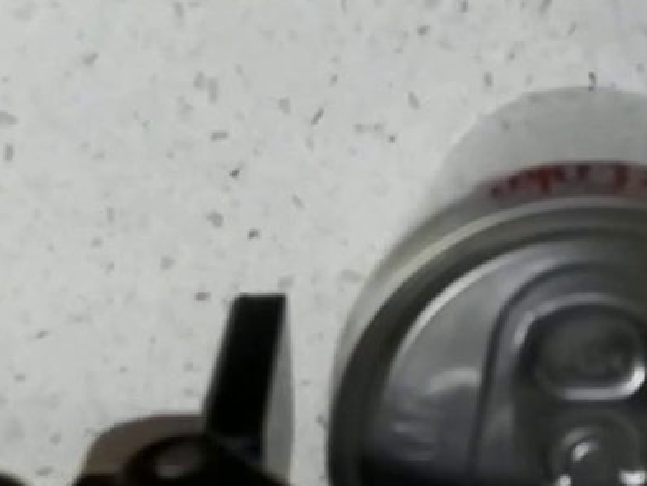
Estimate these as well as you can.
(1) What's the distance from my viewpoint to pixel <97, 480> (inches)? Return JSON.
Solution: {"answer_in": 4.8}
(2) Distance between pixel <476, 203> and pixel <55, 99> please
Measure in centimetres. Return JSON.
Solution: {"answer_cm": 13.2}
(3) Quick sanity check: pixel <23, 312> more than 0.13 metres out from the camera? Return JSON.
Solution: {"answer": true}
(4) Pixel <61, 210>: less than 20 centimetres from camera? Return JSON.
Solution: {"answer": false}
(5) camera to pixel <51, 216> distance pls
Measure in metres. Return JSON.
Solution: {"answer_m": 0.238}
